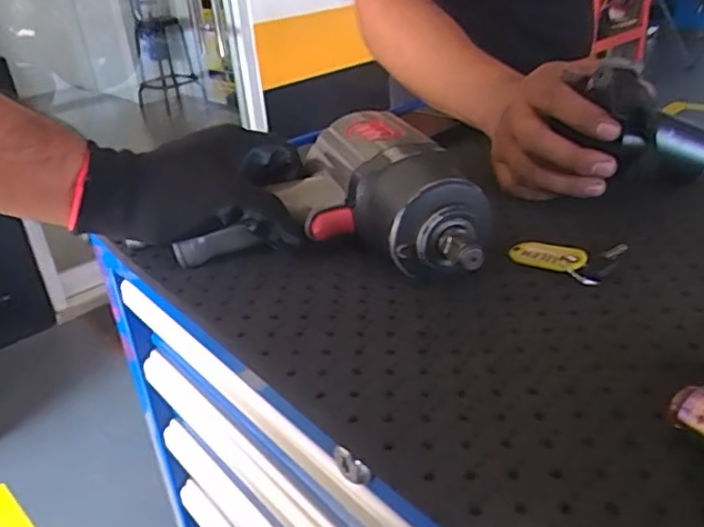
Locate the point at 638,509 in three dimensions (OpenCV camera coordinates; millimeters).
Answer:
(101, 87, 221)

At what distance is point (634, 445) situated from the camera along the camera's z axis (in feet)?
0.813

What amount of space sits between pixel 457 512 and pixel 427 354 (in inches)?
3.69

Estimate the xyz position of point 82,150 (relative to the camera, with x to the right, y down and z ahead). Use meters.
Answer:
(-0.153, -0.064, 0.356)

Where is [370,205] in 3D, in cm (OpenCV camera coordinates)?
(1.1, -3.6, 38.7)

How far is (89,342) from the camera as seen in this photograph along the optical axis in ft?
6.767

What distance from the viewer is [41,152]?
0.339 m

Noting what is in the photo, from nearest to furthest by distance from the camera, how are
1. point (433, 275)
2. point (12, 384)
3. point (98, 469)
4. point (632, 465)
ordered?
point (632, 465) < point (433, 275) < point (98, 469) < point (12, 384)

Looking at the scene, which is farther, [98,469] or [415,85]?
[98,469]

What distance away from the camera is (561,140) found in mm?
426

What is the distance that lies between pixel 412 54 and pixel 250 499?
0.481 metres

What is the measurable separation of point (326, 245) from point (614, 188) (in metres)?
0.215

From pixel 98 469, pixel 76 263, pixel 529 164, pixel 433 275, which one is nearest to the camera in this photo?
pixel 433 275

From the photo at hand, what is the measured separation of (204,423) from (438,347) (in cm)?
25.2

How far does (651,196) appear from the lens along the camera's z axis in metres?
0.454

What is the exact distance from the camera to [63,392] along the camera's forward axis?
178.7 centimetres

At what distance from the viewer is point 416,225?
0.342 metres

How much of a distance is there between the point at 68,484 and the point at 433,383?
1535mm

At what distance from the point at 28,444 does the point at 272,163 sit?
1.557 m

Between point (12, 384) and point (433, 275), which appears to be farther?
point (12, 384)

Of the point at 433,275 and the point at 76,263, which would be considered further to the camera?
the point at 76,263

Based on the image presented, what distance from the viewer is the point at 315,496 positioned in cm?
37.8

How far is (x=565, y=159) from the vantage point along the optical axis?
0.430 m
